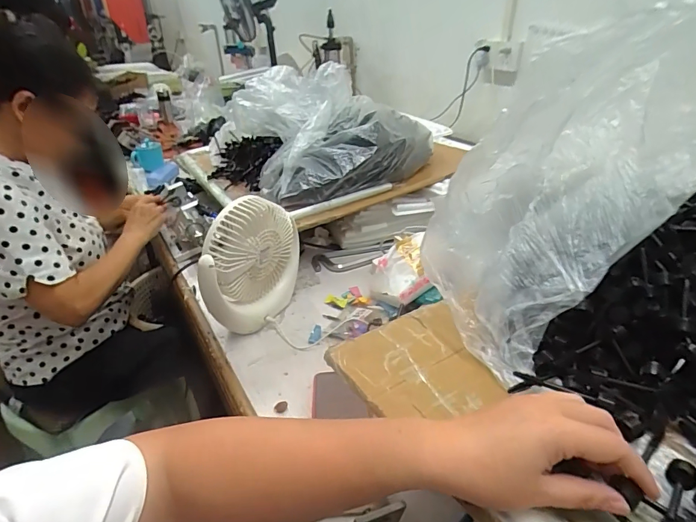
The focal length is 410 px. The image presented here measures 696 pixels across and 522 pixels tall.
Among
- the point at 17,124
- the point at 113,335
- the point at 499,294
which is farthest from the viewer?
the point at 113,335

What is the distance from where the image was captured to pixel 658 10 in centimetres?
31.4

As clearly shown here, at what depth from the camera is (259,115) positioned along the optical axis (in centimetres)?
98.8

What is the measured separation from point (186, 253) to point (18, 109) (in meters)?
0.377

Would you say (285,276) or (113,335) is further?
(113,335)

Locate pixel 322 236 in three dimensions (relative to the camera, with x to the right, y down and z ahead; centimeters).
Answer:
(-6.2, -6.0, 99.0)

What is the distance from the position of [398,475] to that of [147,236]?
0.782 m

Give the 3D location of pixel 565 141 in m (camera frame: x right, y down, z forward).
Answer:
(0.248, -0.137, 0.466)

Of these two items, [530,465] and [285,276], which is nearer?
[530,465]

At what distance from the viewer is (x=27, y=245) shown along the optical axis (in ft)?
2.164

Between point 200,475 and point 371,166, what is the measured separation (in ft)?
2.150

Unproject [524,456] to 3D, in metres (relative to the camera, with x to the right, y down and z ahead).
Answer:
(0.118, 0.131, 0.274)

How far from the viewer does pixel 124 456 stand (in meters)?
0.291

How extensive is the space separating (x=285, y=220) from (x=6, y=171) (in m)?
0.488

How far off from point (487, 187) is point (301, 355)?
37.5 cm

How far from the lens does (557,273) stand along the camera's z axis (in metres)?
0.407

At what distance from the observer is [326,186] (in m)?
0.817

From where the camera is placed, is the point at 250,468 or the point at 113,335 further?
the point at 113,335

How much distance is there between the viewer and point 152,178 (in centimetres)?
136.7

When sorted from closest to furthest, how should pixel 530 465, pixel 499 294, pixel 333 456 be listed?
pixel 530 465 < pixel 333 456 < pixel 499 294

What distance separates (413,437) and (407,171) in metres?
0.708

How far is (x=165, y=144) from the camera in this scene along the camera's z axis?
6.413 feet

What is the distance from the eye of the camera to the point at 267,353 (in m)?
0.651
